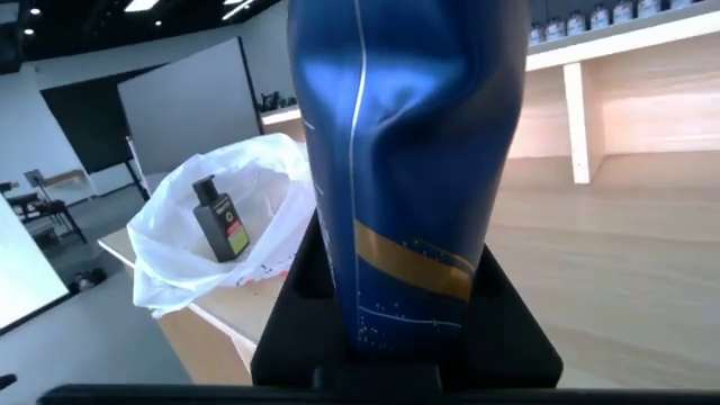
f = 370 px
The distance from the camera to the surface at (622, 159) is 0.487 m.
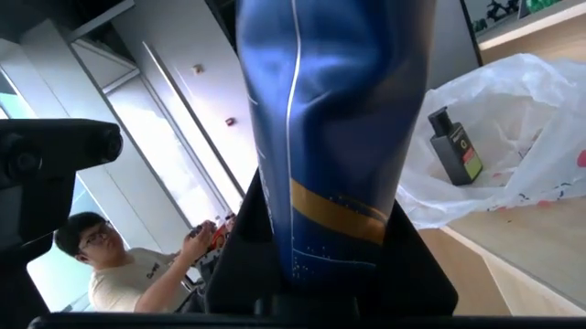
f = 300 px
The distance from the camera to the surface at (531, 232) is 0.358 m.
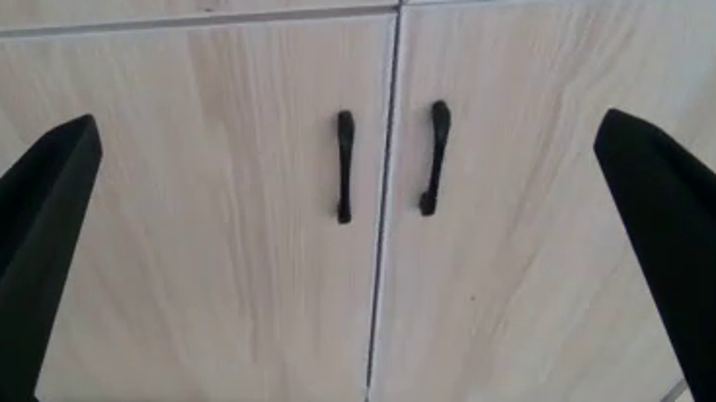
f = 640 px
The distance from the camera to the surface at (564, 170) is 0.574 m.
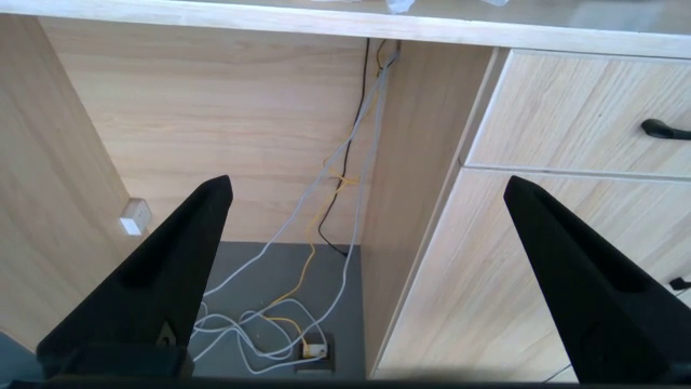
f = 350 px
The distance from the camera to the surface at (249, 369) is 1.004 m.
